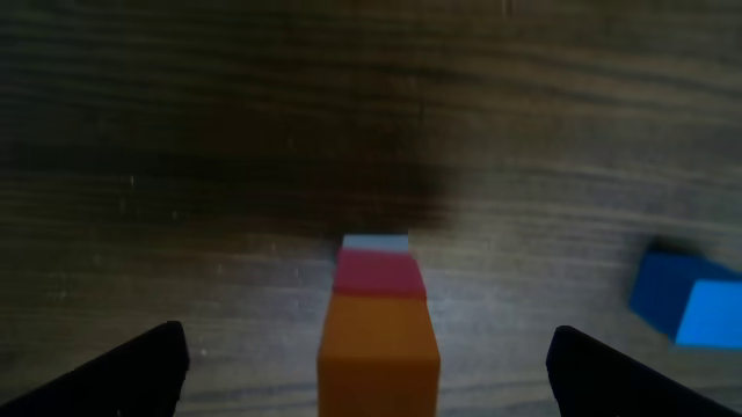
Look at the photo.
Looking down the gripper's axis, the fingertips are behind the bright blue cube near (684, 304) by 4.1 cm.
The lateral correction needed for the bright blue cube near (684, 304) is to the right.
